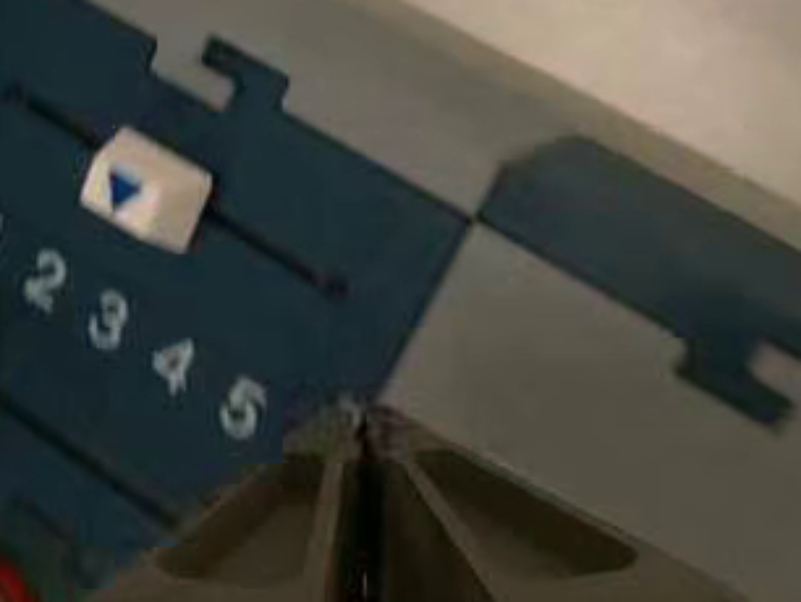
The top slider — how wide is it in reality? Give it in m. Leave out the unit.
0.021
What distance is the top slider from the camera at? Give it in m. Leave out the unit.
0.189
